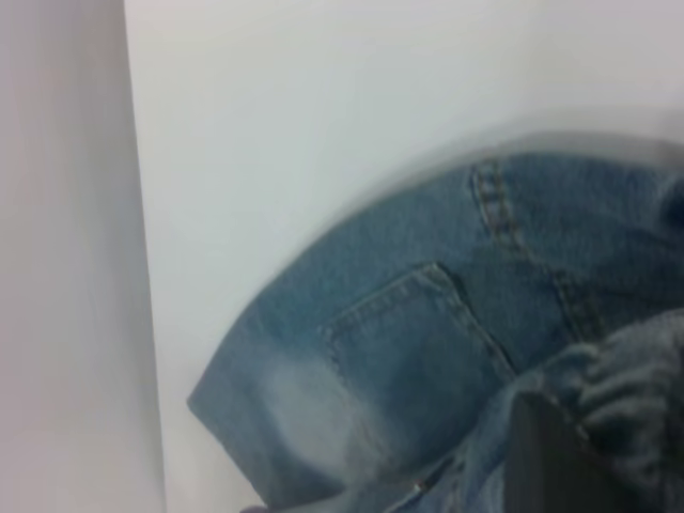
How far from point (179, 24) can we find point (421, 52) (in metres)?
0.132

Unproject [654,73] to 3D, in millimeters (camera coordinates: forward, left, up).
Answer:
(152, -73, 44)

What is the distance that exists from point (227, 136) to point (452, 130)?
0.420 feet

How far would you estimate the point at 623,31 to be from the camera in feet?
0.498

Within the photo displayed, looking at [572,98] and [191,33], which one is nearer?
[572,98]

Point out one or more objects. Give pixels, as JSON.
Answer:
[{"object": "back pocket", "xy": [417, 354]}]

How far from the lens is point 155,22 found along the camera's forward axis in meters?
0.293

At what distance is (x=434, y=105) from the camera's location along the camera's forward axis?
0.665 feet

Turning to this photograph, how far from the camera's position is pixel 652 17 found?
14.6 centimetres

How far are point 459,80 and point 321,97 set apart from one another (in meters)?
0.063

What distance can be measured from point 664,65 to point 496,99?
0.153ft

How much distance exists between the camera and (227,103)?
0.932ft

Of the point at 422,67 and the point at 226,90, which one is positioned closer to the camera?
the point at 422,67

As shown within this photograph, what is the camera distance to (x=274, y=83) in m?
0.255

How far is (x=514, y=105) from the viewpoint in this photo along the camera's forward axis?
18.3 cm

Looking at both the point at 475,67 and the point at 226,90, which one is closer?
the point at 475,67

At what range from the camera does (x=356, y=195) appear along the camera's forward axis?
0.251 m

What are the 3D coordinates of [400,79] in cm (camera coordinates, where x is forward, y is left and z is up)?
(20.7, -2.0, 5.8)
